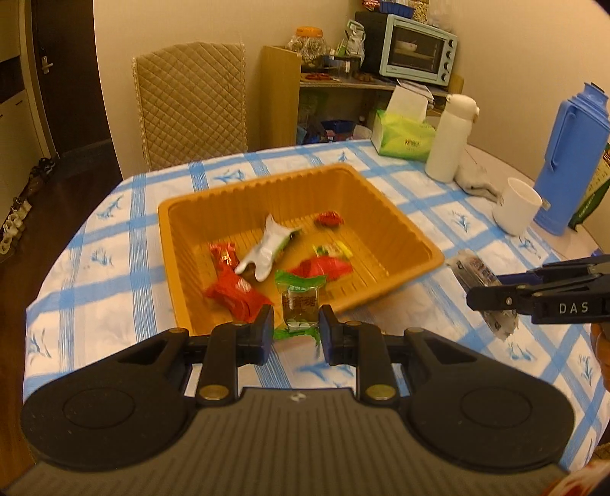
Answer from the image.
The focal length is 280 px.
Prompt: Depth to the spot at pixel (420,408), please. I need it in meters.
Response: It's roughly 0.051 m from the lens.

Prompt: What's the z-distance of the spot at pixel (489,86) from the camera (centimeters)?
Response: I'd estimate 96.0 cm.

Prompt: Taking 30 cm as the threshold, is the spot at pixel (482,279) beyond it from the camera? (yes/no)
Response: No

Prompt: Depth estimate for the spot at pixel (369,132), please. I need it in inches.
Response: Somewhere near 48.0 in.

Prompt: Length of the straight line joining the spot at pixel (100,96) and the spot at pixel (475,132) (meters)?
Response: approx 2.983 m

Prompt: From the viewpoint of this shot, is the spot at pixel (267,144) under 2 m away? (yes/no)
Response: Yes

